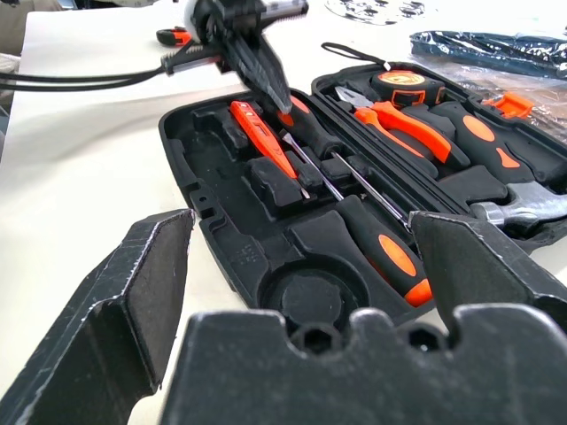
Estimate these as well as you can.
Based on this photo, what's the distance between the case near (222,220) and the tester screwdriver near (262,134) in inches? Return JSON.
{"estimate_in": 3.7}
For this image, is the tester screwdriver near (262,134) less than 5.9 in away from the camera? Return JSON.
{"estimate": false}
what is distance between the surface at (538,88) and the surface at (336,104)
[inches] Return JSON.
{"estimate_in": 9.0}
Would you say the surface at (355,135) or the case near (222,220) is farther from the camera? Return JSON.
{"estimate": "surface at (355,135)"}
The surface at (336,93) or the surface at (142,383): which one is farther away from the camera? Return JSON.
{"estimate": "surface at (336,93)"}
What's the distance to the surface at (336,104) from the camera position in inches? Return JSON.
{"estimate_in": 12.1}
